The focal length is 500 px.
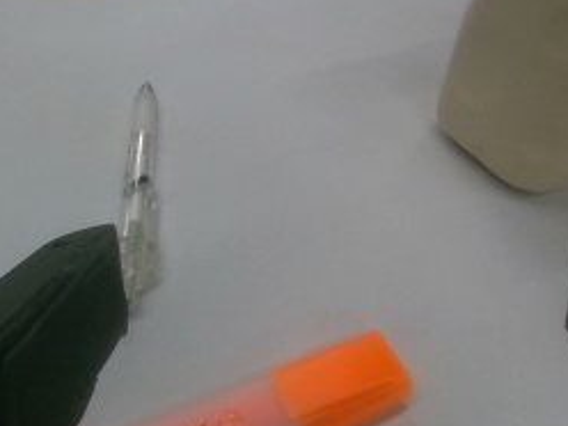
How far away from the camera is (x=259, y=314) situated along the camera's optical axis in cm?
18.2

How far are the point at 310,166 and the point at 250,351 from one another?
105 mm

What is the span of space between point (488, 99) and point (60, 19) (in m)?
0.280

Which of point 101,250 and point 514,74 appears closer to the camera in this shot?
point 101,250

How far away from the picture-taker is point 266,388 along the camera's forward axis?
0.147 m

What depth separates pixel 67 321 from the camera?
0.071m

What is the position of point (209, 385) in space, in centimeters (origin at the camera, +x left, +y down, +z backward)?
(2.4, 5.6, -16.2)

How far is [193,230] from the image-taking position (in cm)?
20.9

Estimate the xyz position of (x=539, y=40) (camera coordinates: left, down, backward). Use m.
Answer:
(-0.102, -0.069, -0.195)

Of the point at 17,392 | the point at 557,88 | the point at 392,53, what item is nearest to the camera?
the point at 17,392

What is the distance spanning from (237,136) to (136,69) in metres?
0.087

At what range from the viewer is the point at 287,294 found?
19.0 cm

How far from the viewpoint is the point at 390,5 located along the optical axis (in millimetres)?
398

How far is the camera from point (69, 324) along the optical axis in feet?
0.234

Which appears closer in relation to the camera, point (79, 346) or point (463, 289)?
point (79, 346)

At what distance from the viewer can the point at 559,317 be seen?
19.1cm

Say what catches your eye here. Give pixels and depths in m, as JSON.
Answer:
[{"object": "highlighter", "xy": [257, 420], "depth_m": 0.141}, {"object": "pen", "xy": [138, 182], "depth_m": 0.214}]

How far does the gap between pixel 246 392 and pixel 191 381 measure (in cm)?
2.5
